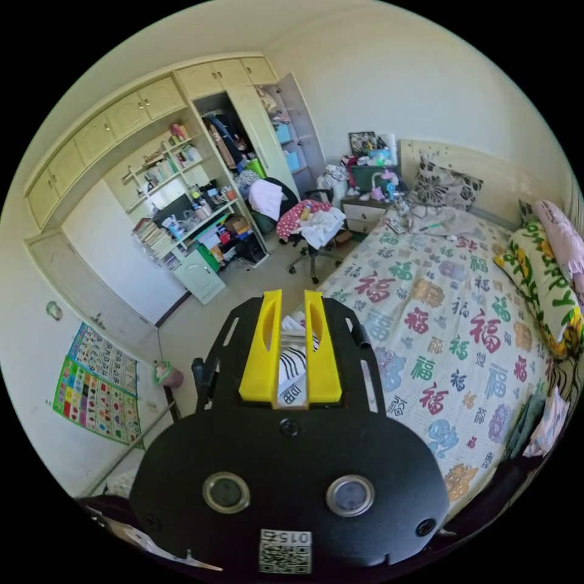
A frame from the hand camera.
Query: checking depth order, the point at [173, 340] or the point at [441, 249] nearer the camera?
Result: The point at [441, 249]
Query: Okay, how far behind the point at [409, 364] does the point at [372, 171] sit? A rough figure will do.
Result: 0.7 m
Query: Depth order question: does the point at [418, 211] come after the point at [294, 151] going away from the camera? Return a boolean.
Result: False
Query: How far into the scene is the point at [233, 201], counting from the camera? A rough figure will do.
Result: 1.7 m
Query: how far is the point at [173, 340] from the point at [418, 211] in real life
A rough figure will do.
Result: 3.0 m
